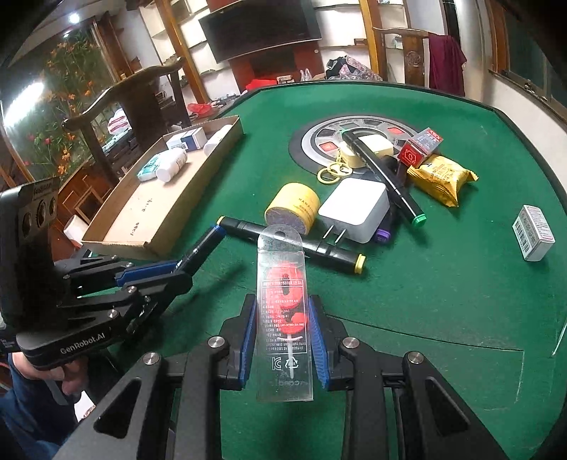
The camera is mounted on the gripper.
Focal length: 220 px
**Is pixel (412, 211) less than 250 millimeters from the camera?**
Yes

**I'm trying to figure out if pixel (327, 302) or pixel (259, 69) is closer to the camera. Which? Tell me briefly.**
Looking at pixel (327, 302) and pixel (259, 69), the camera sits closer to pixel (327, 302).

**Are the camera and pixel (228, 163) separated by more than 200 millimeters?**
Yes

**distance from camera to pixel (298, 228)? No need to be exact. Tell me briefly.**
The camera sees pixel (298, 228) at a depth of 172 millimeters.

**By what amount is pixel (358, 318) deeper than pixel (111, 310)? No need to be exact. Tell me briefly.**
Pixel (358, 318) sits deeper in the scene than pixel (111, 310), by 41 millimeters.

